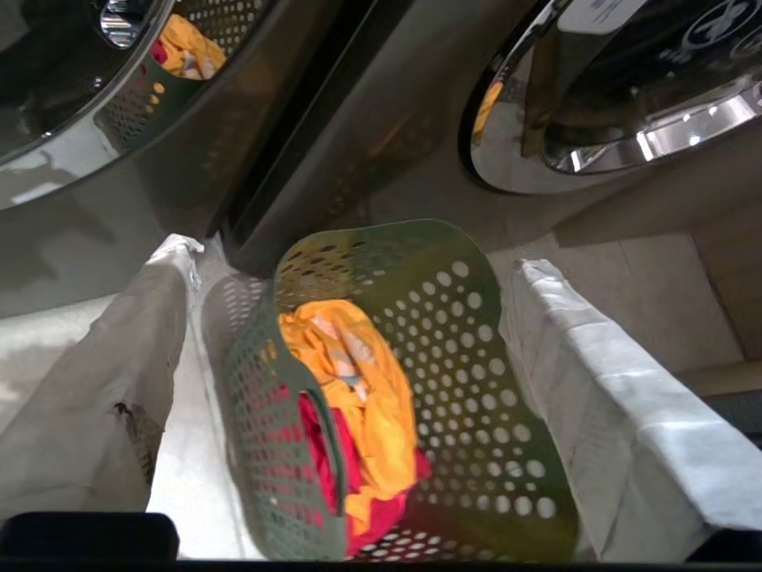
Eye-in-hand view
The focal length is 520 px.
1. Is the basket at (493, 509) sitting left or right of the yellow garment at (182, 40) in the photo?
right
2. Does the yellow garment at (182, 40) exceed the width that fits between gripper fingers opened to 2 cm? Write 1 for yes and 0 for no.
1
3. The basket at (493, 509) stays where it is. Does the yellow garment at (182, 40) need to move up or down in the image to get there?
down
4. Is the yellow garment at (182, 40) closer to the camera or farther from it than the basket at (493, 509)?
closer
